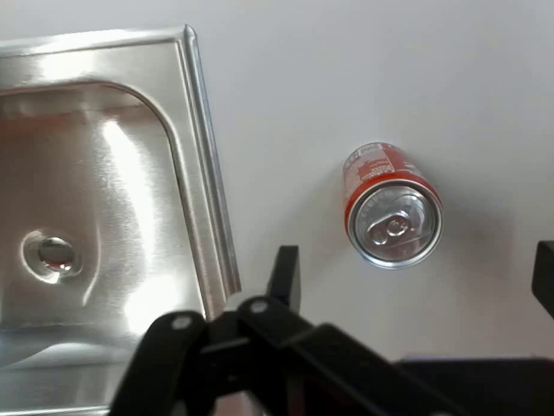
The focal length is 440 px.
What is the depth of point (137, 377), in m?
0.090
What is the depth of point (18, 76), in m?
0.320
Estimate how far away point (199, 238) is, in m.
0.361
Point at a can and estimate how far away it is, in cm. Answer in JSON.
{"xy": [393, 207], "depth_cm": 24.4}
